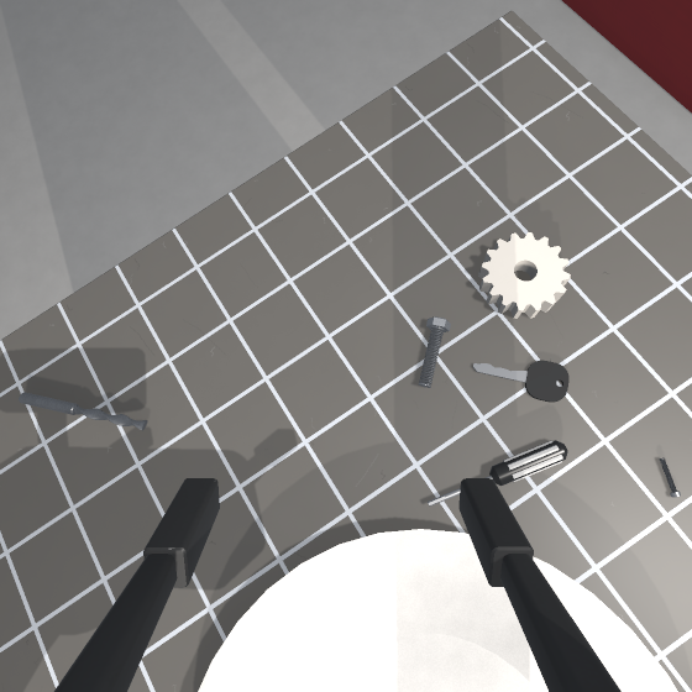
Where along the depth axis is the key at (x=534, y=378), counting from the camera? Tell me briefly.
The key at (x=534, y=378) appears at a camera distance of 281 mm.
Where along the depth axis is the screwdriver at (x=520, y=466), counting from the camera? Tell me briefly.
The screwdriver at (x=520, y=466) appears at a camera distance of 261 mm.
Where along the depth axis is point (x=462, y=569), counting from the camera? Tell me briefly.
Point (x=462, y=569) appears at a camera distance of 247 mm.
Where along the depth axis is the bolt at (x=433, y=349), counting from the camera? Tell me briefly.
The bolt at (x=433, y=349) appears at a camera distance of 286 mm.
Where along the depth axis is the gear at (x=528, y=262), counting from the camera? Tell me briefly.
The gear at (x=528, y=262) appears at a camera distance of 290 mm.
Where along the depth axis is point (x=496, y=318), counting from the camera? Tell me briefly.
Point (x=496, y=318) appears at a camera distance of 296 mm.
